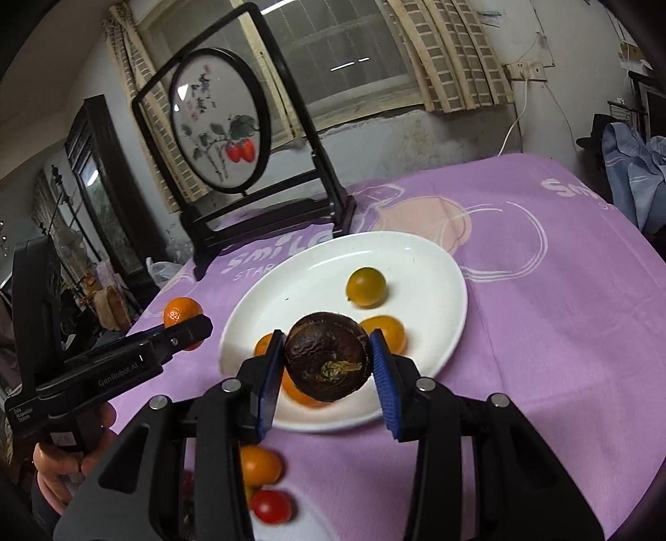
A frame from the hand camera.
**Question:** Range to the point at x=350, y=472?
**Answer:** 138 millimeters

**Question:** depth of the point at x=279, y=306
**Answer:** 319 millimeters

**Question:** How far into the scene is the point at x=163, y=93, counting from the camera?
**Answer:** 764 millimeters

